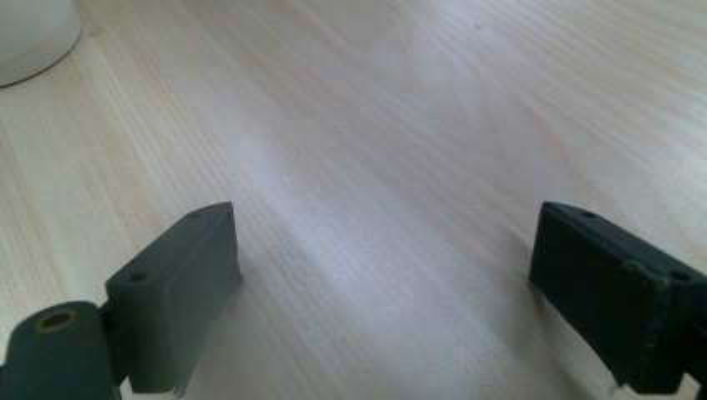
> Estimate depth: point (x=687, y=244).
approximately 10.6cm
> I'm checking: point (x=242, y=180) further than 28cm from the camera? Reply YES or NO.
NO
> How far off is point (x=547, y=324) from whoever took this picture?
approximately 9.6cm
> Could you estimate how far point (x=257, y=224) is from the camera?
approximately 11.0cm
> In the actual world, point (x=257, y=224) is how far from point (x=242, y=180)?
approximately 1.7cm
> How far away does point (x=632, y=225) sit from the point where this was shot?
approximately 10.9cm
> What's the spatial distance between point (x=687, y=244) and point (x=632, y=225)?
approximately 1.5cm
